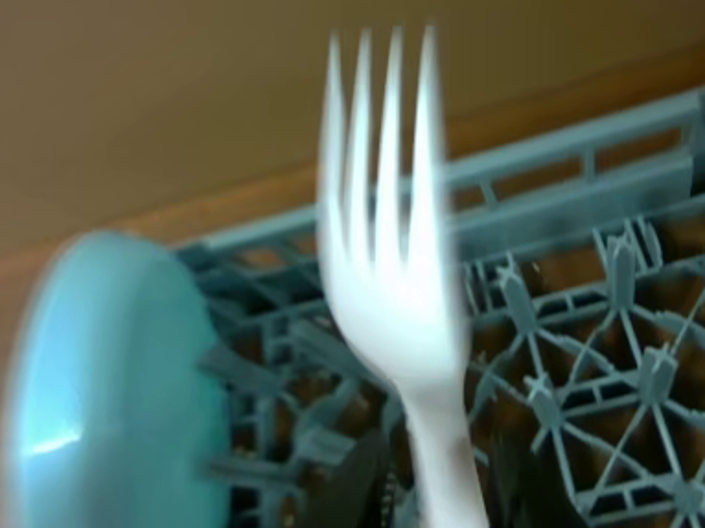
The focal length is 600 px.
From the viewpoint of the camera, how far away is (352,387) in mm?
353

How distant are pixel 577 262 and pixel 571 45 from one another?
142 mm

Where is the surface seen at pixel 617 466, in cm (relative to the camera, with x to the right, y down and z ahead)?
(12.9, 9.9, 27.9)

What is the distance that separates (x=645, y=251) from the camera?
31.4 centimetres

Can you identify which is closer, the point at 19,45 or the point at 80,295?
the point at 80,295

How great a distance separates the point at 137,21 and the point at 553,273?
10.50 inches

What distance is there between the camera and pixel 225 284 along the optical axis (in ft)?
1.18

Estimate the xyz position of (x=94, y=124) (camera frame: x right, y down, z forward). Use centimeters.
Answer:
(-16.0, -8.9, 39.9)

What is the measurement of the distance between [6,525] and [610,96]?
48.5 centimetres

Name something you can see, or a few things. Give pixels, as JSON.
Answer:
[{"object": "fork", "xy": [394, 221]}]

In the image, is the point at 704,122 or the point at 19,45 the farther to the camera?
the point at 19,45

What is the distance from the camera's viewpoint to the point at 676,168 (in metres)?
0.29

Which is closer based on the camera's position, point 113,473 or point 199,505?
point 113,473

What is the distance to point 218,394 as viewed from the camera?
340 mm

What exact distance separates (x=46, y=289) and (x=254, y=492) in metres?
0.18

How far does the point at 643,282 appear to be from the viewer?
30.6cm

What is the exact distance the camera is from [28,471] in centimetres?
19.0

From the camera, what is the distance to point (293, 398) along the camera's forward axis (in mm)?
365
